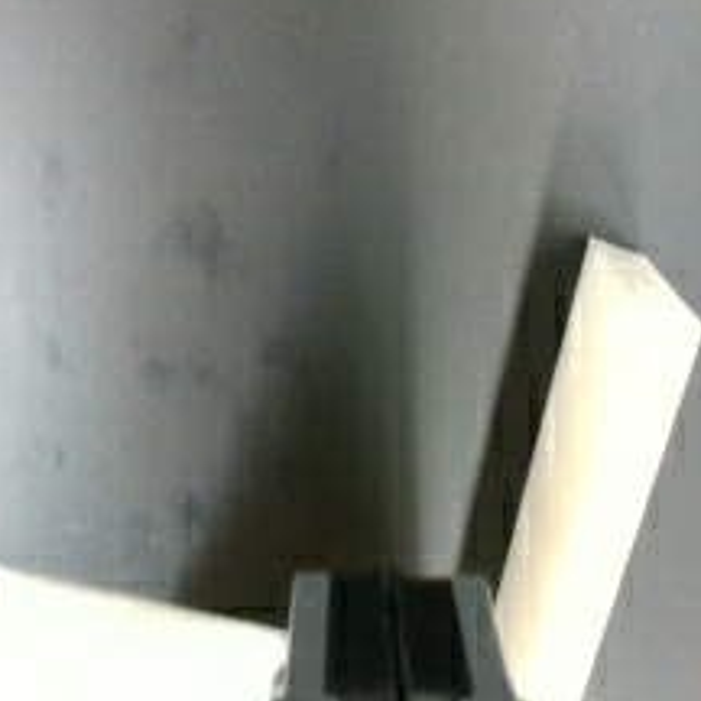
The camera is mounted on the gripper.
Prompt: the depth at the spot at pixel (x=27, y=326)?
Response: 16.1 centimeters

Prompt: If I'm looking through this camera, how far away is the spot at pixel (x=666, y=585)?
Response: 20.7 centimeters

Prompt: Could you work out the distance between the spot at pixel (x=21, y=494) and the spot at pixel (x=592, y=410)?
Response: 18.8 centimeters

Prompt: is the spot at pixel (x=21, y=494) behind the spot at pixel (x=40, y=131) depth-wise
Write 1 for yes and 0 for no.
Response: 1

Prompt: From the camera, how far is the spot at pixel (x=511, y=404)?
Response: 18.0 centimeters

